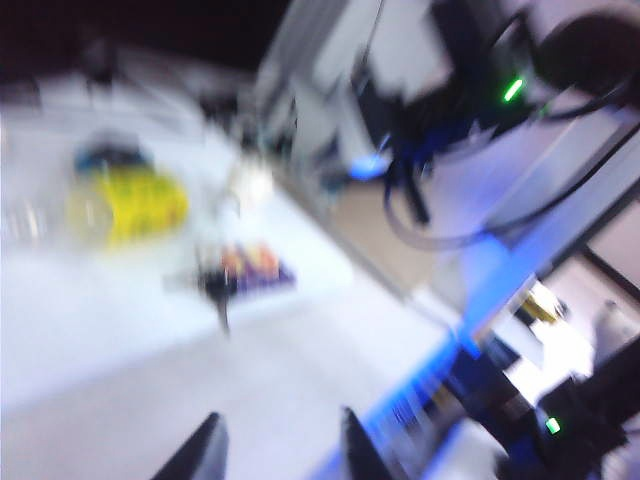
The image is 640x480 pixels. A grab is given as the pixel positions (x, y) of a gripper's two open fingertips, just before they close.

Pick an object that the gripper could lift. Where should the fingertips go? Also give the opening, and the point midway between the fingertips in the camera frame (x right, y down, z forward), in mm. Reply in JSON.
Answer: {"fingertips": [[66, 188], [135, 245]], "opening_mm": 80, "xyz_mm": [-194, -21, 388]}

